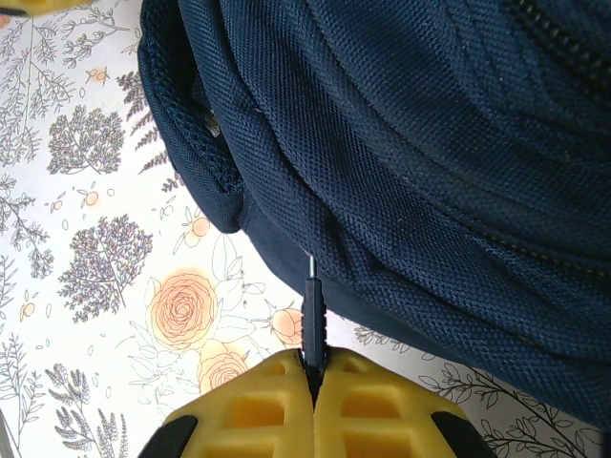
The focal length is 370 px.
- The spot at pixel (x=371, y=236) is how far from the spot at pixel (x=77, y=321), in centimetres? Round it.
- It's about 19 centimetres.
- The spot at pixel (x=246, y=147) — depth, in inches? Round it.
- About 4 inches from the camera.
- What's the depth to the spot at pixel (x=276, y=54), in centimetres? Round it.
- Looks like 9 centimetres.
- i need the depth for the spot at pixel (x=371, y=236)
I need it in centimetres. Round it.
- I'd say 8 centimetres.
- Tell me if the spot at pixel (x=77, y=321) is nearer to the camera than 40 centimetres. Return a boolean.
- True
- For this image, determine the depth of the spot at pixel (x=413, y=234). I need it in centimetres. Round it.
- About 8 centimetres from the camera.
